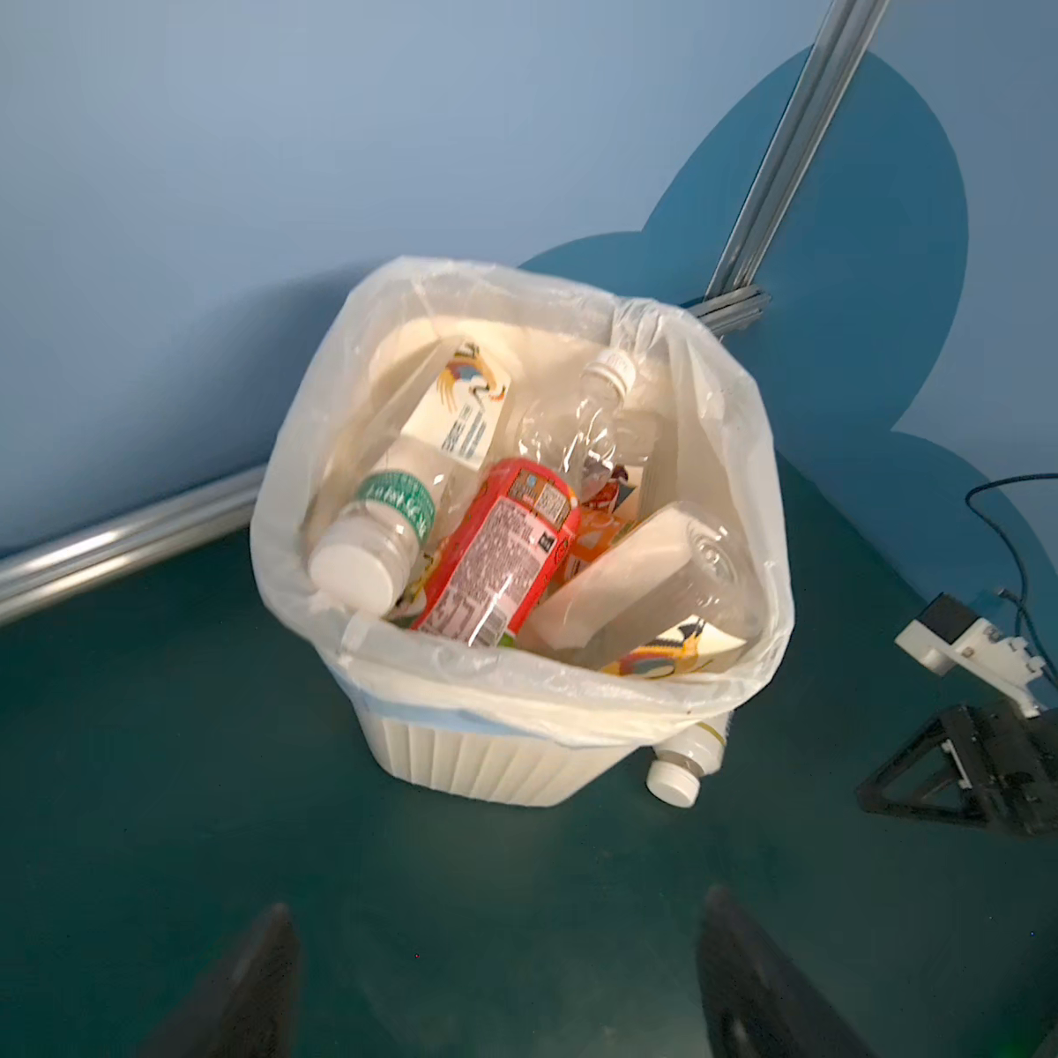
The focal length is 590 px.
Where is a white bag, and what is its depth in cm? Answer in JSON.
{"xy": [419, 302], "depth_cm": 34.5}
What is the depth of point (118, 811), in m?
0.448
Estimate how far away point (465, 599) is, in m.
0.299
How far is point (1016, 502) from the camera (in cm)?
57.9
